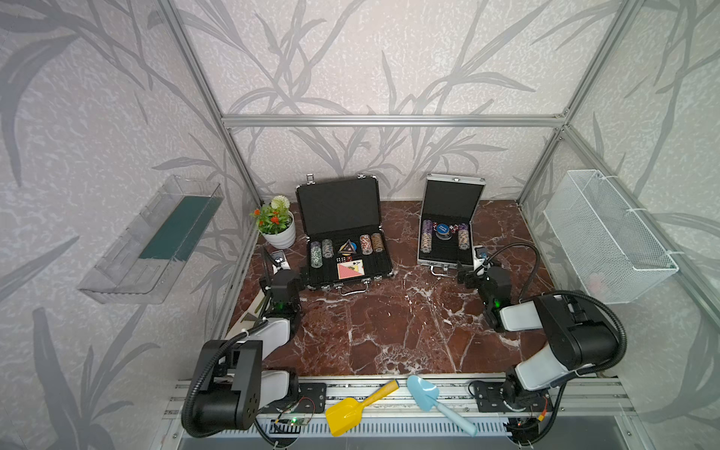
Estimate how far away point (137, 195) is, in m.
0.654
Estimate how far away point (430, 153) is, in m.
1.096
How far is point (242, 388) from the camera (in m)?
0.425
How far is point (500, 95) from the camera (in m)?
0.921
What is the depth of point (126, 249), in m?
0.624
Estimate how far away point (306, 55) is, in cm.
82.1
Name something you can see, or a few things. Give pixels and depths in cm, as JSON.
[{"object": "silver aluminium poker case", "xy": [449, 208], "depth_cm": 106.6}, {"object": "pink object in basket", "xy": [593, 280], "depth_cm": 75.3}, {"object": "yellow toy shovel", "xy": [344, 415], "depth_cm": 72.0}, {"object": "potted plant red flowers", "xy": [275, 219], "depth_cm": 96.3}]
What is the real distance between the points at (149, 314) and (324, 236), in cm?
54.6
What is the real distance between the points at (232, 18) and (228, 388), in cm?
89.1
